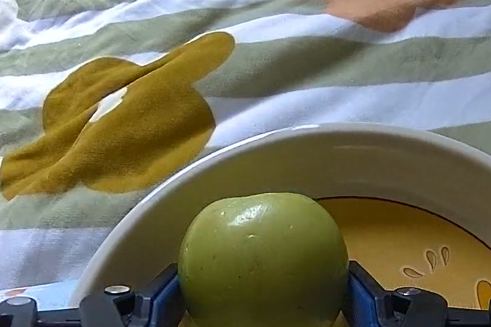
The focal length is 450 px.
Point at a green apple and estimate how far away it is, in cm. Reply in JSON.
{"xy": [262, 275], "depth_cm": 12.1}
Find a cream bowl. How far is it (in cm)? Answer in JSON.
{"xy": [391, 148], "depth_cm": 17.5}
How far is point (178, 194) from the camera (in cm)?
16.9
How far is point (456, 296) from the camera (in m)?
0.161
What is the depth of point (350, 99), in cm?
48.2
